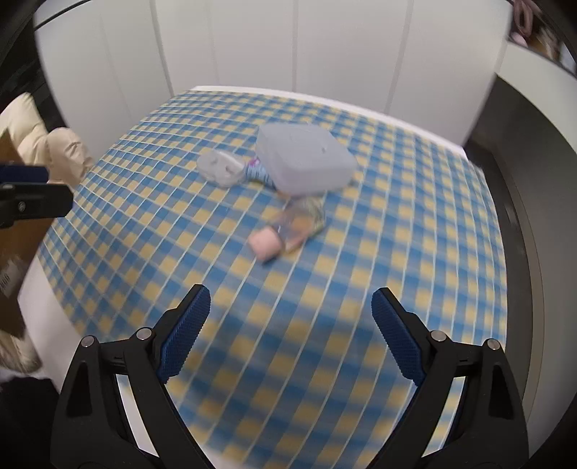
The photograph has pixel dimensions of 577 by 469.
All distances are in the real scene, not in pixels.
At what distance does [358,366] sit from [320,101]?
0.34 meters

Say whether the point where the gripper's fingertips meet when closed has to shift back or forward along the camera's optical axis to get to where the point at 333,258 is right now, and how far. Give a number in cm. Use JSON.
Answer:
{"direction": "forward", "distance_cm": 3.6}

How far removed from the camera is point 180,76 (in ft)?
3.42

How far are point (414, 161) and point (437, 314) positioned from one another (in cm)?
18.1

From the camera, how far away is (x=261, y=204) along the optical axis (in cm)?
19.2

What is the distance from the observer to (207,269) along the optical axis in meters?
0.16

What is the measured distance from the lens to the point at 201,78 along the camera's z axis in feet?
3.36

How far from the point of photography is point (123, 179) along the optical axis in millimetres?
215

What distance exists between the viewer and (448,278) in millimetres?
154

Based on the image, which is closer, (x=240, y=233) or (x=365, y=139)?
(x=240, y=233)

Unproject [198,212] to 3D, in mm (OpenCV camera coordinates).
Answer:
(-81, -15, 188)

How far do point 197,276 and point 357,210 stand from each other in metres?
0.14

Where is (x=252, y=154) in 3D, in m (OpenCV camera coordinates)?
(-0.040, -0.079, 0.229)

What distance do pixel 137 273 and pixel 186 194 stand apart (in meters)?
0.09

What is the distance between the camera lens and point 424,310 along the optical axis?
141 millimetres

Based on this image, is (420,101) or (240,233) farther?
(420,101)

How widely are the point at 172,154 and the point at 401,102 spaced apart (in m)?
0.99

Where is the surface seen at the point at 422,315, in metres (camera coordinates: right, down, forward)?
(0.102, 0.067, 0.139)

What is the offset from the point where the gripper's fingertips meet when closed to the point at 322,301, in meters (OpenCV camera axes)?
(0.021, 0.014, 0.019)

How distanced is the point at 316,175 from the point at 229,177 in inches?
3.23

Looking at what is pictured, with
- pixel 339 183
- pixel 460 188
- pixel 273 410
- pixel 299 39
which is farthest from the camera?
pixel 299 39

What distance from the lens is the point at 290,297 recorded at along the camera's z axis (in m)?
0.15

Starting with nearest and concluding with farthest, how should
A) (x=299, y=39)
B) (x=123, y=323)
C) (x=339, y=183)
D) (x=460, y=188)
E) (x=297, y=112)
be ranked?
(x=123, y=323) → (x=339, y=183) → (x=460, y=188) → (x=297, y=112) → (x=299, y=39)

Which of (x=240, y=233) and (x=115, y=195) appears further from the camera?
(x=115, y=195)

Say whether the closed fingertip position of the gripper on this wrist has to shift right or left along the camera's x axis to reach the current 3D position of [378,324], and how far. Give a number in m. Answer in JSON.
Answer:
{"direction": "right", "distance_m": 0.044}

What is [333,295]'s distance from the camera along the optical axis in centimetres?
15.0

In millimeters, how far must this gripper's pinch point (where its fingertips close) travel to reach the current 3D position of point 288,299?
23
